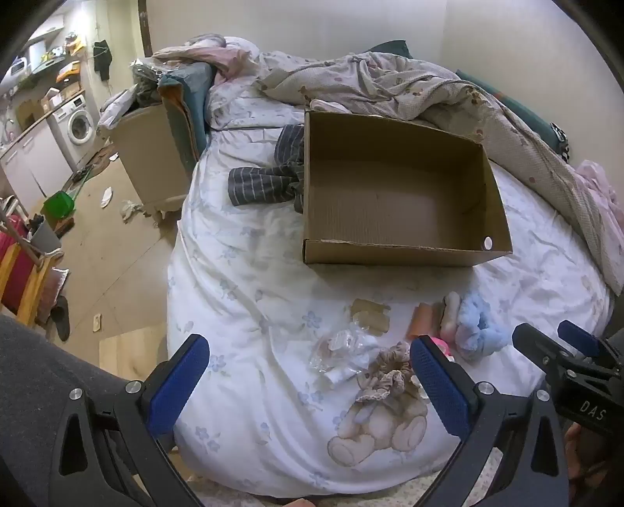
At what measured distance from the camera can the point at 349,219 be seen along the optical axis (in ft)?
1.127

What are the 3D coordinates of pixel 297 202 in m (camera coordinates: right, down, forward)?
(-0.019, -0.101, 0.380)

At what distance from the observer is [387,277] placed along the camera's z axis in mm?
314

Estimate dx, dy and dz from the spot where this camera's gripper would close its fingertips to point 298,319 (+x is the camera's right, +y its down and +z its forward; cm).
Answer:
(-1.2, 2.8, 14.3)

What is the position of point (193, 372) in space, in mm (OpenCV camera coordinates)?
(-50, 46, 87)

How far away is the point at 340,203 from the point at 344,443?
316 mm

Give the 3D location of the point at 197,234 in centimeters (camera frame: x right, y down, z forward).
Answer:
(-17.5, -4.8, 34.6)

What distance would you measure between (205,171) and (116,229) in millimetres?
1019

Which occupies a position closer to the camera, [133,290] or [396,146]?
[396,146]

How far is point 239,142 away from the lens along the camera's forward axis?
21.20 inches

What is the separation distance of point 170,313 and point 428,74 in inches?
38.54

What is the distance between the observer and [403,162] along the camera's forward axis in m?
0.360

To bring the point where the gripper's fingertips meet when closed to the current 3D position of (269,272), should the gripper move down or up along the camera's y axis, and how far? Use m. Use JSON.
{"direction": "up", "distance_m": 0.025}

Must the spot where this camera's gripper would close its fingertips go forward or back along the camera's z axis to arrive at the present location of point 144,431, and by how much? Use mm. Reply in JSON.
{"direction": "back", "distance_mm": 88}

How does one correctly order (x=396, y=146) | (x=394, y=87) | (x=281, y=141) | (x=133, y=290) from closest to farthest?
(x=396, y=146) → (x=281, y=141) → (x=394, y=87) → (x=133, y=290)

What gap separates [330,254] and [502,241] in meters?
0.252

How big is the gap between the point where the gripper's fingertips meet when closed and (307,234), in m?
0.121

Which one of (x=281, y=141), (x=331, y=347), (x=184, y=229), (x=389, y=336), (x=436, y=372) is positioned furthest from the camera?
(x=281, y=141)

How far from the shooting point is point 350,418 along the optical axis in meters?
0.209

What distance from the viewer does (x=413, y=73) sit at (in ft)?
1.926

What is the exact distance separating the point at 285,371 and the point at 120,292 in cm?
98.6

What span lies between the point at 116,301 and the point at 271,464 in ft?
3.312

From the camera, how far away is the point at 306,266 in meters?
0.313

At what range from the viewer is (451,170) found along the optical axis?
358mm

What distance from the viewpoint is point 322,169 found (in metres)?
0.364

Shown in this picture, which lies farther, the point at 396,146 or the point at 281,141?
the point at 281,141

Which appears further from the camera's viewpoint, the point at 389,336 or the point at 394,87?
the point at 394,87
